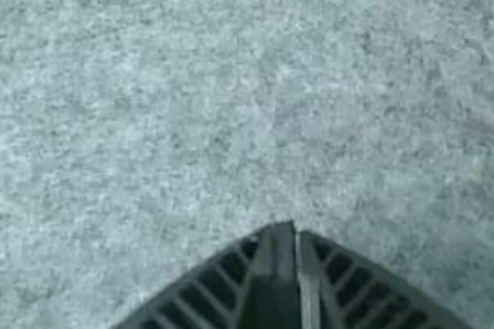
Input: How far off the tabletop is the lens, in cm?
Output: 17.9 centimeters
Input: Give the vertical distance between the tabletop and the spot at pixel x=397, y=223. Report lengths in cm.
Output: 0.0 centimeters
